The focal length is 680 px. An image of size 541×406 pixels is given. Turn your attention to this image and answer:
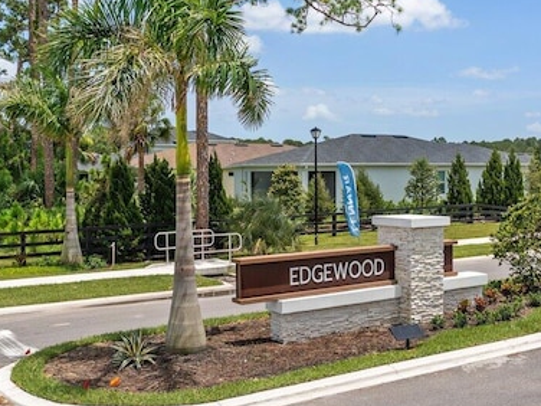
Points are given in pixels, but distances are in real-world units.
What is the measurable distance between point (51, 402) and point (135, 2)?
16.3ft

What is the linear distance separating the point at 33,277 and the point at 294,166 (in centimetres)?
1915

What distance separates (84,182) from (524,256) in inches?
1025

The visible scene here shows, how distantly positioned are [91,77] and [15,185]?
27409mm

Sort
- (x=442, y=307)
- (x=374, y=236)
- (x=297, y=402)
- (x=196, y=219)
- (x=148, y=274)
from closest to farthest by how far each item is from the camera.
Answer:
(x=297, y=402) → (x=442, y=307) → (x=148, y=274) → (x=196, y=219) → (x=374, y=236)

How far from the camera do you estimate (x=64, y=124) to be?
19172mm

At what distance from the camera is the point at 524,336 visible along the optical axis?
920 cm

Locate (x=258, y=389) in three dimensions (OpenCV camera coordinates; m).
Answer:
(-0.13, 2.02, 7.40)

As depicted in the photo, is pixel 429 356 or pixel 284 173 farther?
pixel 284 173

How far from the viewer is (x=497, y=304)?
36.2 feet

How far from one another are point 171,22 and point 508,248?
661 cm

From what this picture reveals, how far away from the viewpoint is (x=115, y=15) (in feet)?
29.3

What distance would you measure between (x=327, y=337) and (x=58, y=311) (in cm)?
680

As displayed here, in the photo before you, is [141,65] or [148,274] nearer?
[141,65]

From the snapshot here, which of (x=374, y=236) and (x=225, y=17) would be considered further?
(x=374, y=236)

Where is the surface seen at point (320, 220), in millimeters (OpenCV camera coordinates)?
(2218, 802, 30232)

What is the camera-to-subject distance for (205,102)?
68.6 feet

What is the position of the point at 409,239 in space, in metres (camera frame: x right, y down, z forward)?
(2.04, 0.54, 9.93)

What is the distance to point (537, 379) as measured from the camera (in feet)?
25.1

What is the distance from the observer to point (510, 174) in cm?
3721

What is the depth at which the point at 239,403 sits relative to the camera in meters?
7.07

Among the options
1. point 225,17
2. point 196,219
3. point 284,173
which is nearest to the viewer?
point 225,17

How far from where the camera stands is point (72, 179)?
20085mm
